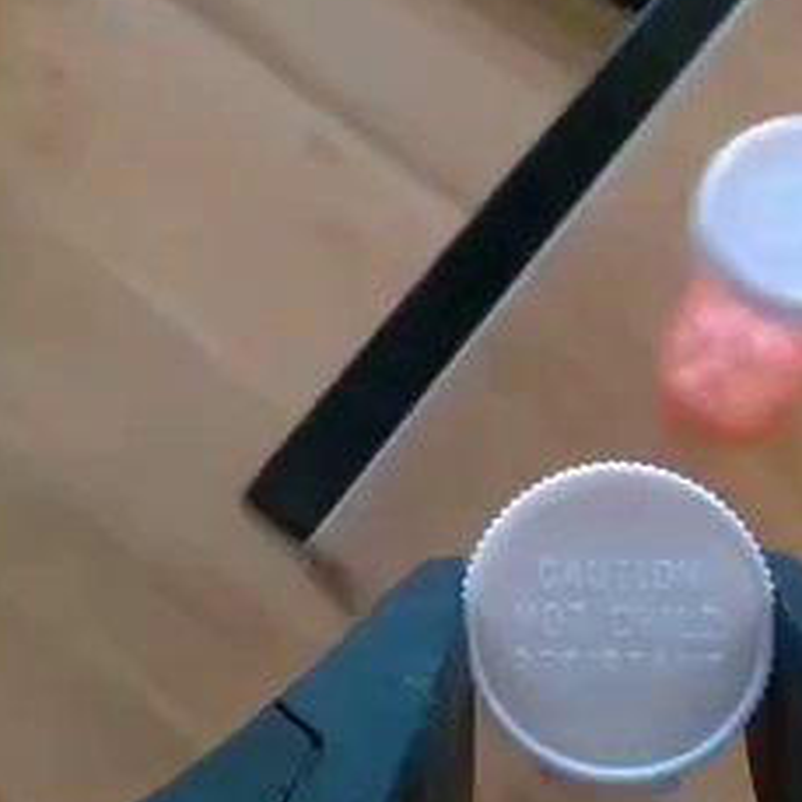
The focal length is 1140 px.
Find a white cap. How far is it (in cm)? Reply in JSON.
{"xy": [618, 579], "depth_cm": 9.6}
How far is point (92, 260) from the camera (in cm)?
36.7
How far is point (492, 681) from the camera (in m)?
0.094
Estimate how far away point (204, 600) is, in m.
0.334
